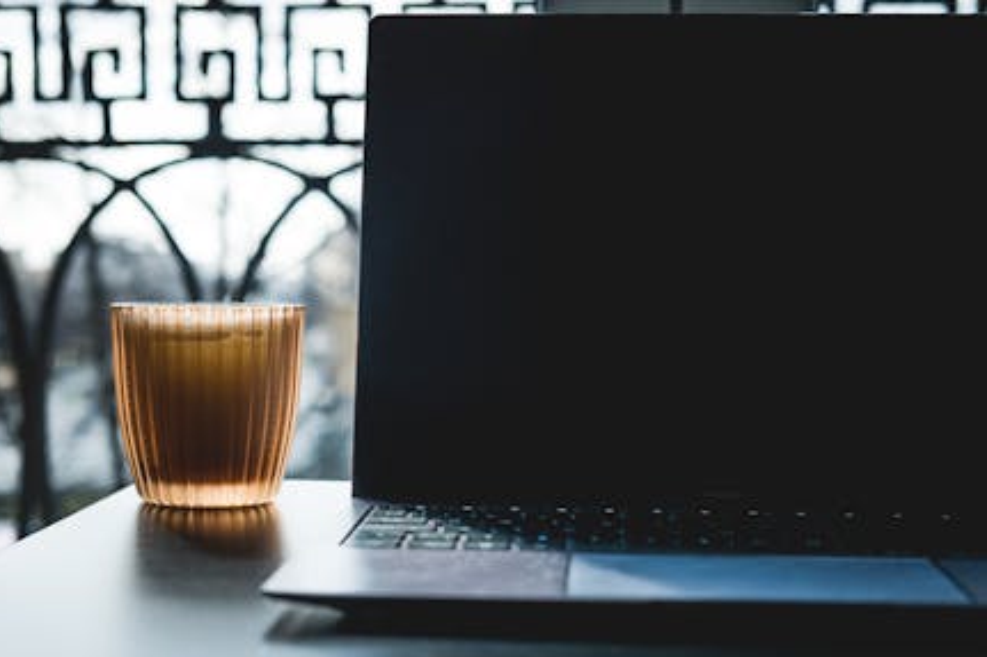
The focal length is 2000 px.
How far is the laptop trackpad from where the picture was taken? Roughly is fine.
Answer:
604 millimetres
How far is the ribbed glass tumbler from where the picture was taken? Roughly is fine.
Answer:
770 millimetres
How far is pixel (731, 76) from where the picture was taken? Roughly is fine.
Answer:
773 millimetres
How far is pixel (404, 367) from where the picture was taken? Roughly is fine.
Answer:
779 millimetres
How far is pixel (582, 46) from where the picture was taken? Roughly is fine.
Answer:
775 millimetres
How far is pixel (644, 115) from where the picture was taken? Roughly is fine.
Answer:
776 millimetres
